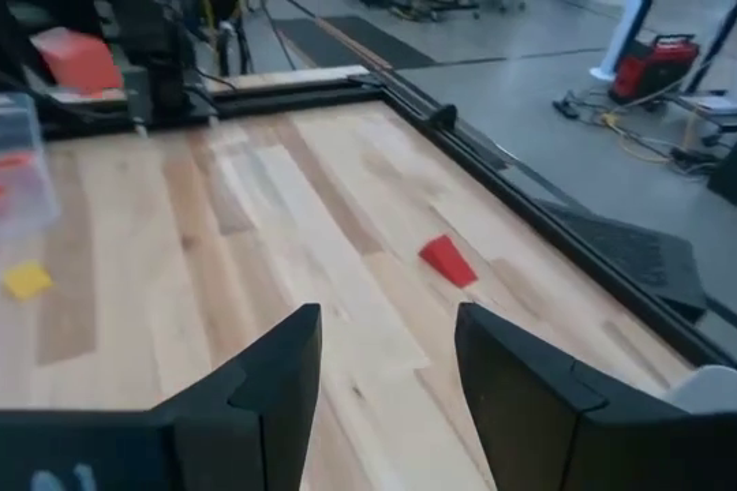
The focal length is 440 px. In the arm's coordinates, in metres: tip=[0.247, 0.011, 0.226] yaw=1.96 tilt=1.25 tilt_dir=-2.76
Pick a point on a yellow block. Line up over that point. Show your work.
Yellow block: at (25, 278)
Spot straight below the gripper: below the picture
Gap right in the picture ≈ -0.315 m
Gap up in the picture ≈ 0.235 m
Picture right, in the arm's axes = (cos(yaw), sin(yaw)) = (cos(1.96), sin(1.96)) = (-0.379, 0.925)
Picture up, in the arm's axes = (-sin(yaw), cos(yaw)) = (-0.925, -0.379)
Move = gap right × picture right + gap up × picture up = -0.315 × (-0.379, 0.925) + 0.235 × (-0.925, -0.379) = (-0.098, -0.380) m
Target = tip + move = (0.247, 0.011) + (-0.098, -0.380) = (0.149, -0.369) m
Distance to move = √((-0.098)² + (-0.380)²) = 0.392 m
Lined up before the move (within 0.02 m)? 0.392 ≥ 0.02, so no
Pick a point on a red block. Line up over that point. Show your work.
Red block: at (441, 254)
Spot straight below the gripper: below the picture
Gap right in the picture ≈ 0.093 m
Gap up in the picture ≈ 0.294 m
Picture right, in the arm's axes = (cos(yaw), sin(yaw)) = (cos(1.96), sin(1.96)) = (-0.379, 0.925)
Picture up, in the arm's axes = (-sin(yaw), cos(yaw)) = (-0.925, -0.379)
Move = gap right × picture right + gap up × picture up = 0.093 × (-0.379, 0.925) + 0.294 × (-0.925, -0.379) = (-0.307, -0.025) m
Target = tip + move = (0.247, 0.011) + (-0.307, -0.025) = (-0.060, -0.014) m
Distance to move = √((-0.307)² + (-0.025)²) = 0.308 m
Lined up before the move (within 0.02 m)? 0.308 ≥ 0.02, so no
